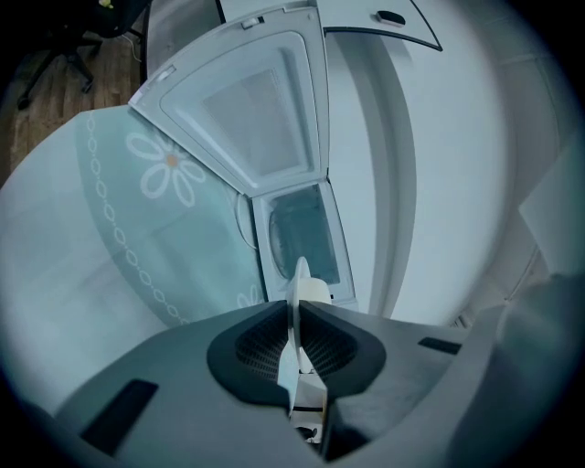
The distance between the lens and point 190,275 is 17.8 centimetres.
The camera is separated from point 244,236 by 36.0 centimetres.
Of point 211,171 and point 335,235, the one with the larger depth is point 335,235.
